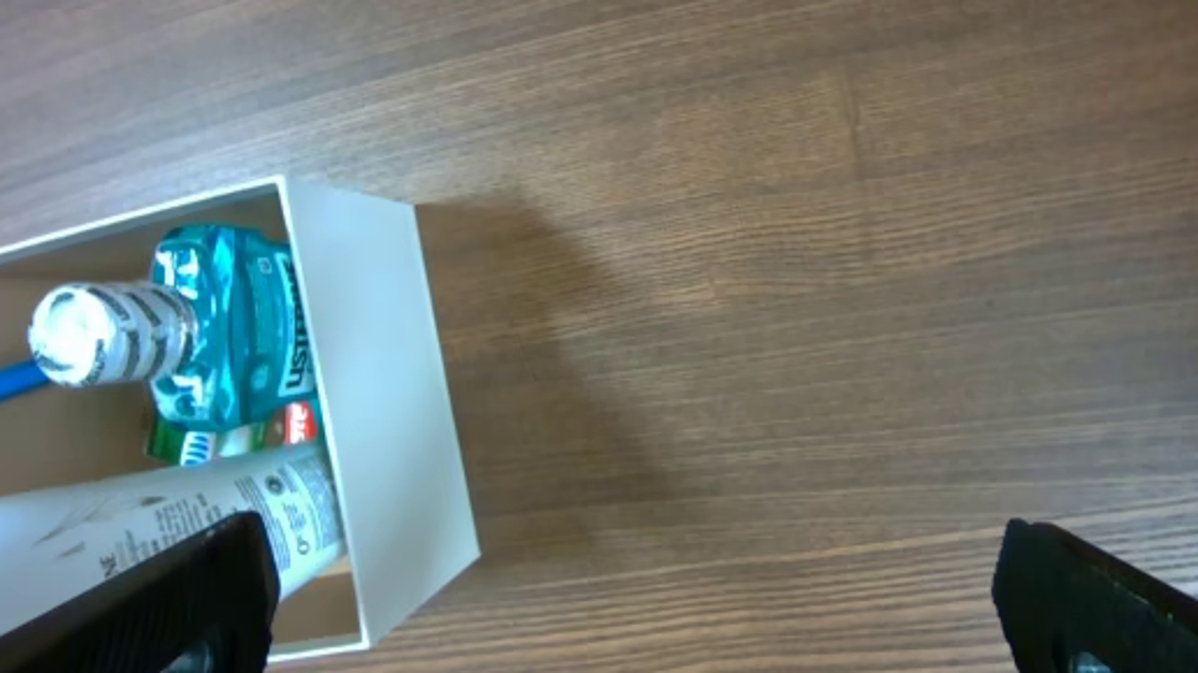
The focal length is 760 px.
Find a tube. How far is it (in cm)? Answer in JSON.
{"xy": [19, 548], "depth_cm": 20.4}
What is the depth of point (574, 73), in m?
0.380
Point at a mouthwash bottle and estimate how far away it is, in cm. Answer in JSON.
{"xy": [193, 333], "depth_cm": 25.2}
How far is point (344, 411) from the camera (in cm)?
29.5
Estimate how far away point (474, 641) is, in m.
0.381
